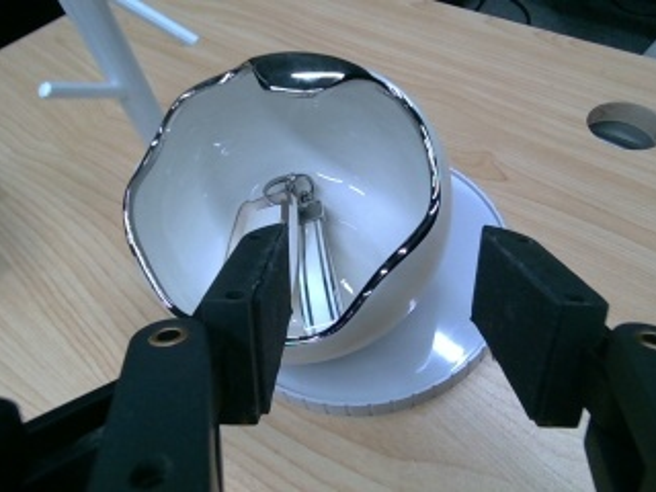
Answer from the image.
For this image, determine the depth of point [554, 206].
264 millimeters.

How far from the camera would you say the white bowl at [253, 195] is?
245 millimeters.

Which is at less depth: point [577, 370] or point [423, 253]?
Point [577, 370].

What distance separates the white bowl at [253, 195] from point [394, 456]?
148 millimeters.

